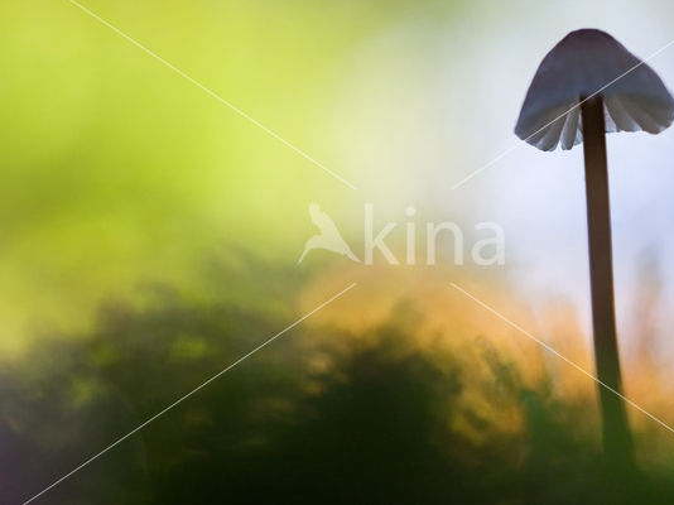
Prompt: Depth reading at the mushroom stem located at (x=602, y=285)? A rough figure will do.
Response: about 6 inches

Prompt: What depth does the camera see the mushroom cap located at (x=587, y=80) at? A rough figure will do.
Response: about 6 inches

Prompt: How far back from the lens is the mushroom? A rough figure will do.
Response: about 6 inches

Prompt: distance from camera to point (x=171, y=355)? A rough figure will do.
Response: about 6 inches

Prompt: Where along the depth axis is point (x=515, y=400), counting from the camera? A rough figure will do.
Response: about 6 inches

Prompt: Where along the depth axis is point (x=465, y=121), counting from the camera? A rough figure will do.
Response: about 6 inches

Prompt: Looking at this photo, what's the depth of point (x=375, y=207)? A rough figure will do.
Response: about 6 inches

